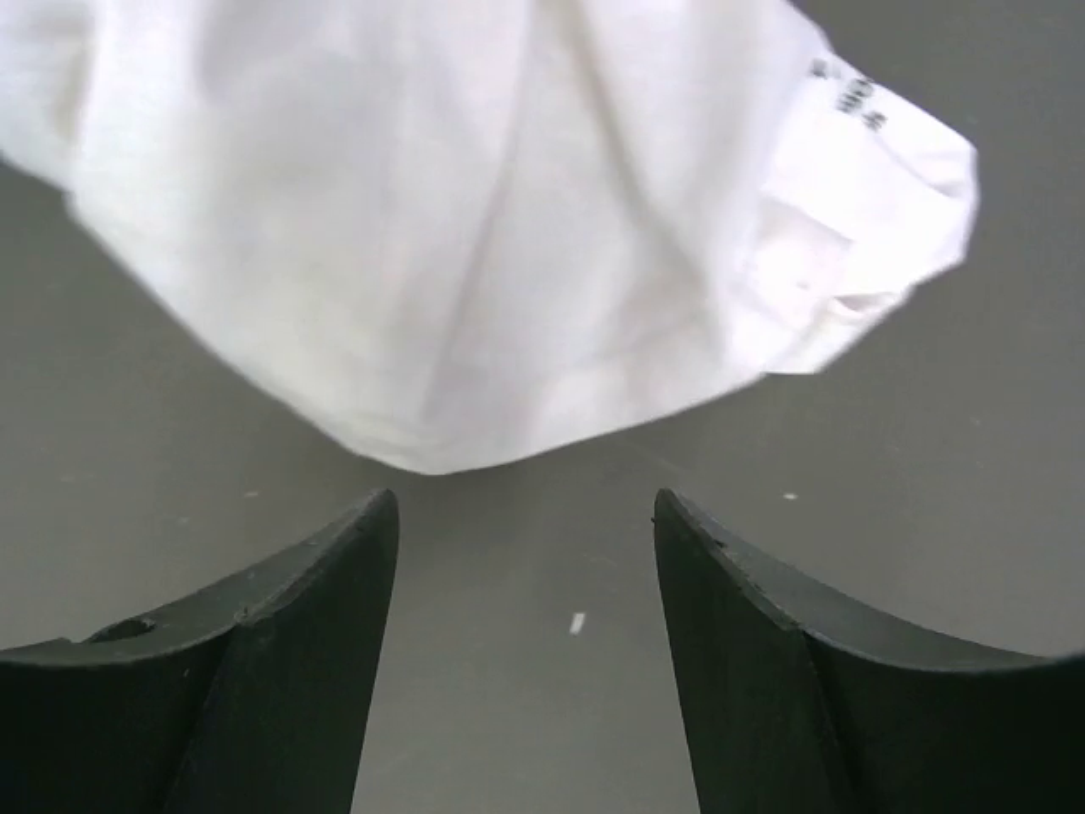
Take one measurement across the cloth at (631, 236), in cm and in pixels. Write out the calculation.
Physical size ~ 27.7 cm
Endpoints: (97, 236), (967, 236)
Size in pixels = 967 - 97 = 870 px
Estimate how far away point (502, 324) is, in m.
0.20
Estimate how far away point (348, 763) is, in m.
0.11
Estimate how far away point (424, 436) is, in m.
0.20
